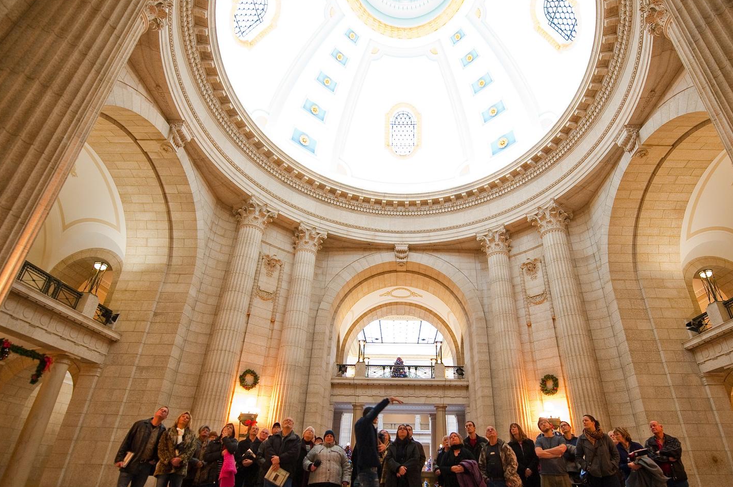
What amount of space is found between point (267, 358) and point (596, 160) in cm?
1293

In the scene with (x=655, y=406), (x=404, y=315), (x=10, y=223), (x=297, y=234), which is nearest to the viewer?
(x=10, y=223)

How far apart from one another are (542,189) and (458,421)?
11527 millimetres

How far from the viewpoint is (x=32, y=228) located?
4.13m

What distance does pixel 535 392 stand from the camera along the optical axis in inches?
504

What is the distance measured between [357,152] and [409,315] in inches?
374

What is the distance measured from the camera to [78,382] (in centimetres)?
1183

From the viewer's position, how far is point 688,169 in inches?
461

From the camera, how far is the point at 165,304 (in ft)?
42.9

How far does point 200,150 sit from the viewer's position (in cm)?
1371

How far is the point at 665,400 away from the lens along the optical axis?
1044 cm

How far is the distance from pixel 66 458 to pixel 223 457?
789 cm

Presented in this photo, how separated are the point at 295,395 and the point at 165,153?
28.3 ft

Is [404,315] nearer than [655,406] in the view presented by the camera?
No

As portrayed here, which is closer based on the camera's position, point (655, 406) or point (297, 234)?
point (655, 406)

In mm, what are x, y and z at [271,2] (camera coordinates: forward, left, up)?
(17465, 3723, 9681)

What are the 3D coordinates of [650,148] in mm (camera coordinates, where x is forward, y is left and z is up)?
(11518, -8413, 2767)

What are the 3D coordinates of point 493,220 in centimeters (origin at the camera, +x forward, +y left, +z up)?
(1632, -528, 91)

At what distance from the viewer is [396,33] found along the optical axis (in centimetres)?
2163

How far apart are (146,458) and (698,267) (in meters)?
16.1

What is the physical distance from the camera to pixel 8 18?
14.9 ft

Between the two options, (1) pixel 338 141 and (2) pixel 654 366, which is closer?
(2) pixel 654 366

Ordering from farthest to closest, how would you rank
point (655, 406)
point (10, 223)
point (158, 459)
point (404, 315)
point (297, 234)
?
1. point (404, 315)
2. point (297, 234)
3. point (655, 406)
4. point (158, 459)
5. point (10, 223)
